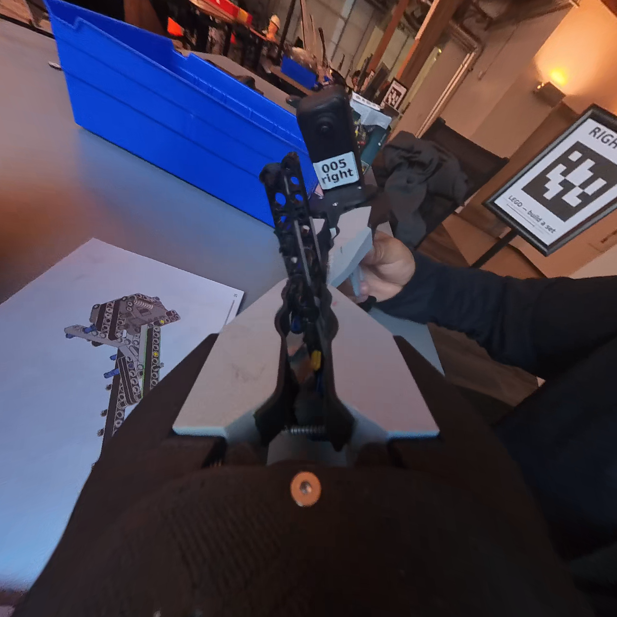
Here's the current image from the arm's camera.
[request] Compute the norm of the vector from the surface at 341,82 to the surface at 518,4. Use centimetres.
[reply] 450 cm
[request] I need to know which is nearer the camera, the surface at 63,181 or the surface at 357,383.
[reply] the surface at 357,383
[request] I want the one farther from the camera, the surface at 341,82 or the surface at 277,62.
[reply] the surface at 277,62
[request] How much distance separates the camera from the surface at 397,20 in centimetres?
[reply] 433 cm
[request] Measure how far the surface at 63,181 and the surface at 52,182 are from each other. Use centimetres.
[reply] 1 cm
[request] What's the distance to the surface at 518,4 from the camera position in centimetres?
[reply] 422 cm
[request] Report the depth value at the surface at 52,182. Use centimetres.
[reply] 23 cm
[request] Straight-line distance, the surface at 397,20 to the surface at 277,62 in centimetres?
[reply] 290 cm
